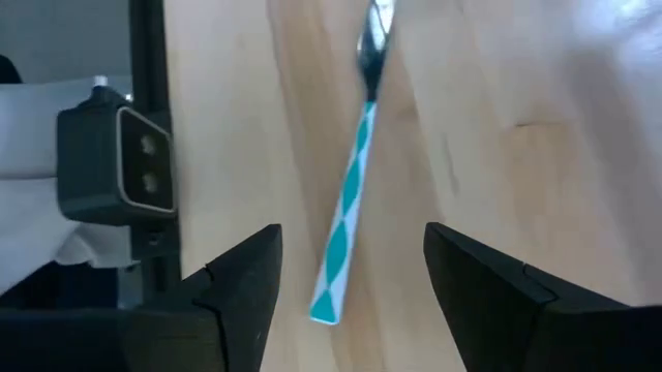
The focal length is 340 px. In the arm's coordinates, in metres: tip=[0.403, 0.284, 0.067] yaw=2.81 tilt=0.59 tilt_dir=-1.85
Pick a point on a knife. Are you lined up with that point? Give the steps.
Knife: at (350, 196)
Going straight down, the gripper lands at: (354, 248)
Error right in the picture ~ -0.002 m
Error up in the picture ~ 0.026 m
Picture right, in the arm's axes = (cos(yaw), sin(yaw)) = (cos(2.81), sin(2.81)) = (-0.946, 0.326)
Picture up, in the arm's axes = (-sin(yaw), cos(yaw)) = (-0.326, -0.946)
Move = error right * picture right + error up * picture up = -0.002 * (-0.946, 0.326) + 0.026 * (-0.326, -0.946) = (-0.007, -0.025) m
New position = tip + move = (0.403, 0.284) + (-0.007, -0.025) = (0.396, 0.259) m
Length of the move = sqrt((-0.007)**2 + (-0.025)**2) = 0.026 m
Lined up (within 0.02 m)? 0.026 >= 0.02, so no
